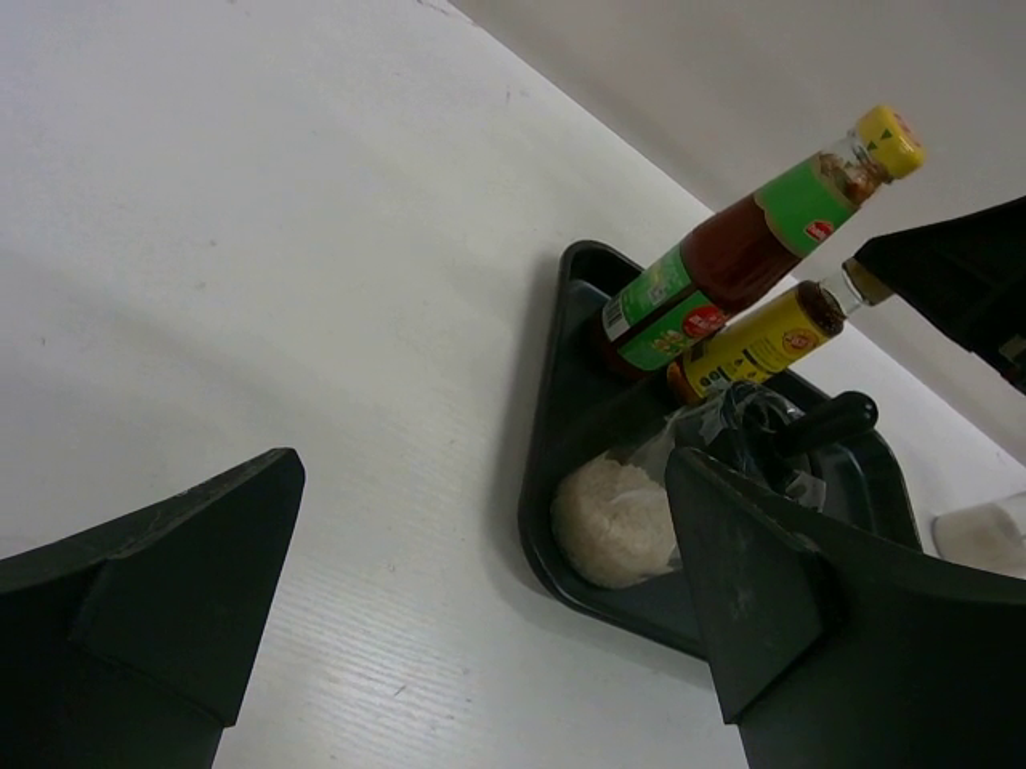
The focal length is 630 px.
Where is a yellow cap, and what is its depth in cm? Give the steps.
Position in the image: (892, 144)
Opposite edges: (867, 112), (912, 170)
Size in the image = √((912 − 867)² + (170 − 112)²) = 73 px
Real size ≈ 3.2 cm
Depth = focal length × real size ÷ size in the image = 630 × 3.2 ÷ 73 = 27.6 cm
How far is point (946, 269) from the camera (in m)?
0.266
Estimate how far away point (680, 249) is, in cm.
34.0
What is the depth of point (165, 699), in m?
0.092
